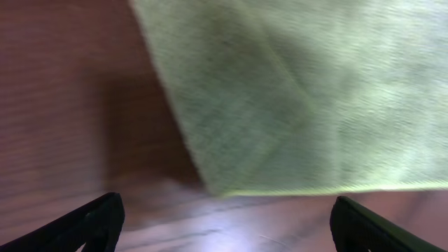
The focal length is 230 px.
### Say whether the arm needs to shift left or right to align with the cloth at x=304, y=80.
right

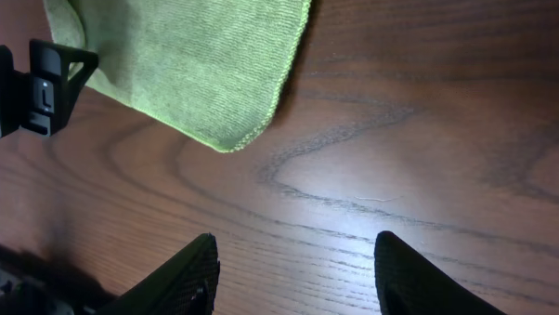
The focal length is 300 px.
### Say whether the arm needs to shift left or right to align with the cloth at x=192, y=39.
left

